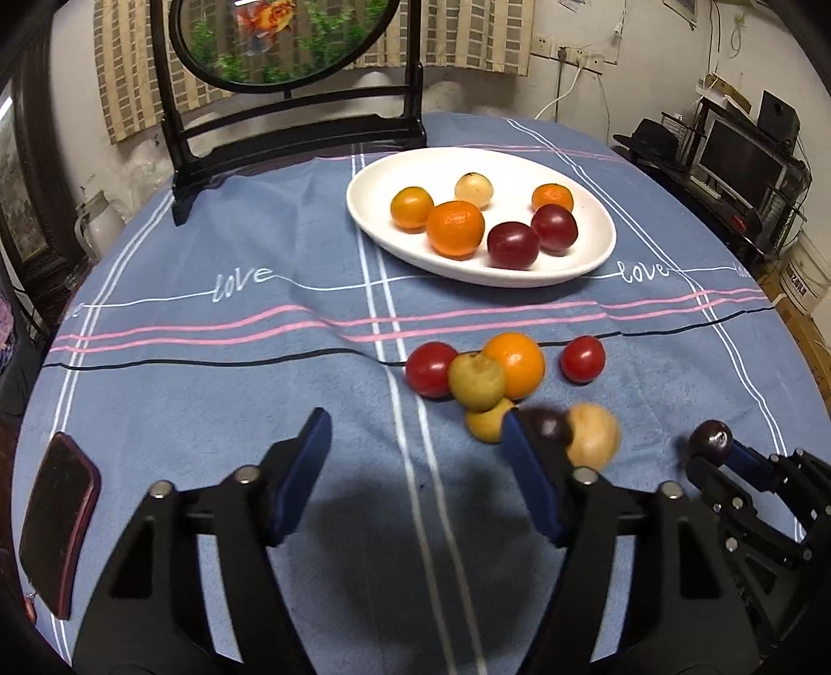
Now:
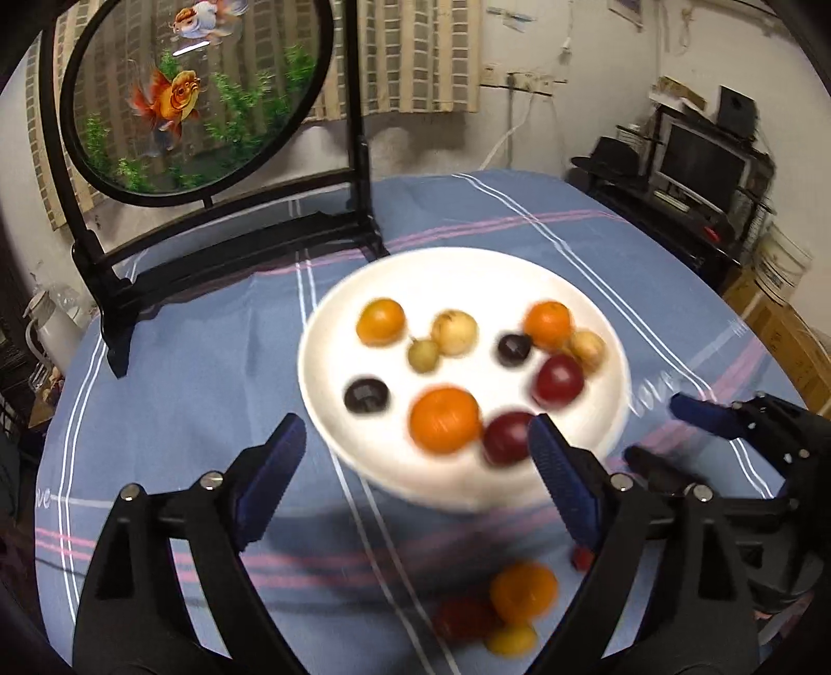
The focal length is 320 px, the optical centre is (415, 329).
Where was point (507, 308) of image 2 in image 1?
[522, 193]
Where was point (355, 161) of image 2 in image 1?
[411, 80]
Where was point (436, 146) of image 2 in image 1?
[486, 103]
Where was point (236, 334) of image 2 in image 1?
[295, 188]
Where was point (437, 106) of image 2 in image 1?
[489, 66]
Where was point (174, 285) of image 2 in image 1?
[245, 158]
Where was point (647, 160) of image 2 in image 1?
[688, 149]
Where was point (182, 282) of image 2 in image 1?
[252, 156]
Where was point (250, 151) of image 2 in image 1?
[329, 61]
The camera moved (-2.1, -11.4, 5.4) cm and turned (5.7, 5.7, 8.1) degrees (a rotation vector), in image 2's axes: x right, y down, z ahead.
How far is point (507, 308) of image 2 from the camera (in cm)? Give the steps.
Match in image 1: (522, 193)
Lens distortion: too large to triangulate
Depth by eye: about 29.2 cm
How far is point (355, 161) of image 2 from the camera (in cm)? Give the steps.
Match in image 1: (411, 80)
Lens distortion: too large to triangulate
Depth by eye: about 30.5 cm
